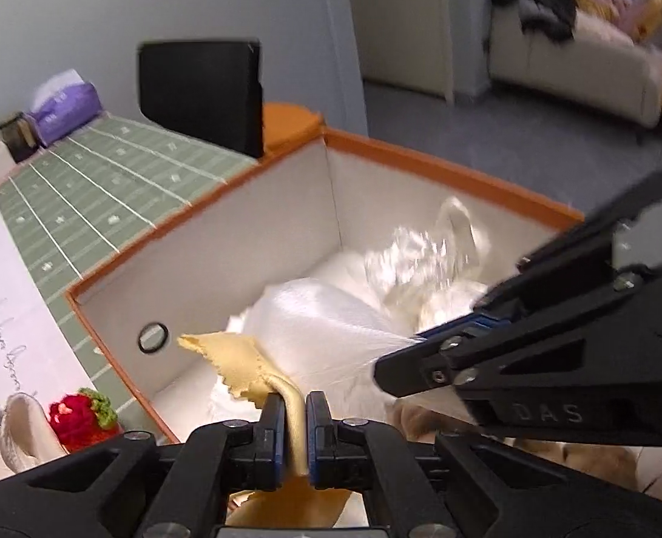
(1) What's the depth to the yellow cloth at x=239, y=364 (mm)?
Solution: The depth is 166 millimeters.
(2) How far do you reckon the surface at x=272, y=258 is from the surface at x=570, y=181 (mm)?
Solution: Around 1709 millimeters, point to point.
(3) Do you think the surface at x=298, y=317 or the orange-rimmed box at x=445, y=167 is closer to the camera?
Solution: Should be the surface at x=298, y=317.
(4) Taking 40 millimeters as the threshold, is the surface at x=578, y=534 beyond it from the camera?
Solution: yes
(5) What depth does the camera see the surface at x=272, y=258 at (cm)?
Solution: Roughly 33 centimeters from the viewpoint.
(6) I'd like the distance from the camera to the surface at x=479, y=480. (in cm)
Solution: Its depth is about 7 centimeters.
